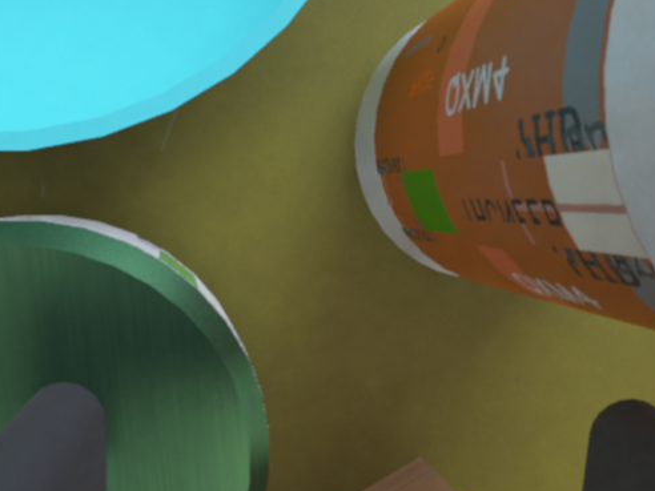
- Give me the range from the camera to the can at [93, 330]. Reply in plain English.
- From the lens, the can at [93, 330] is about 0.111 metres away.
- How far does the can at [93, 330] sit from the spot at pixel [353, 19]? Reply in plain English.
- The vector from the spot at pixel [353, 19] to the can at [93, 330] has a length of 0.088 metres.
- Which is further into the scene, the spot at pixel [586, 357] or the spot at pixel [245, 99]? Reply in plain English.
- Between the spot at pixel [586, 357] and the spot at pixel [245, 99], the greater distance from the camera belongs to the spot at pixel [586, 357].
